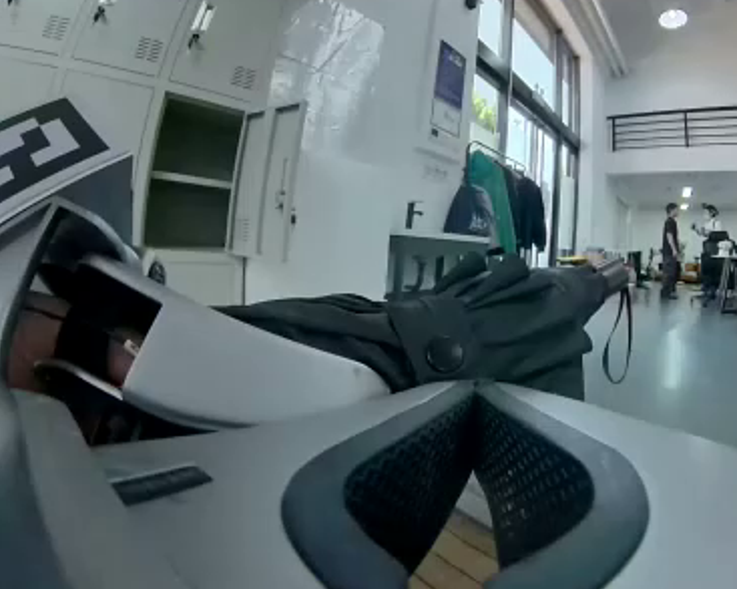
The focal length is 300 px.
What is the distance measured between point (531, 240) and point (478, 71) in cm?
170.1

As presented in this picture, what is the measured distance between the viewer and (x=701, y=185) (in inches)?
110.89

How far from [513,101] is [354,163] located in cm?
274.1

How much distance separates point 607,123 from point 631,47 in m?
1.647

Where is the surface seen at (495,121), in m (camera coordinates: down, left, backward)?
(-1.684, -1.159, -2.453)

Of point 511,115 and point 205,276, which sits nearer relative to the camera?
point 205,276

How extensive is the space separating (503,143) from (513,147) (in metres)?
0.291

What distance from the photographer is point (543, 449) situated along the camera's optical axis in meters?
0.071

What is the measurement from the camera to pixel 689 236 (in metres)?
3.088

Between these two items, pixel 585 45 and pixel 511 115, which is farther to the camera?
pixel 585 45

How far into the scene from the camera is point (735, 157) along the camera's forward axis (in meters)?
2.045

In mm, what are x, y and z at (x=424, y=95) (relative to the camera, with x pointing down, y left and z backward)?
(-1231, -283, -1622)

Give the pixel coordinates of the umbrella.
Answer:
(456,326)

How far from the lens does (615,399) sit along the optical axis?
129.8 centimetres

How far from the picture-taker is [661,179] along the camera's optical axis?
3295 mm

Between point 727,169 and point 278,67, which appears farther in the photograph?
point 727,169

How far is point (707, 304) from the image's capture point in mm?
2343

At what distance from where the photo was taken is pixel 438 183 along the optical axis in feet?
6.102
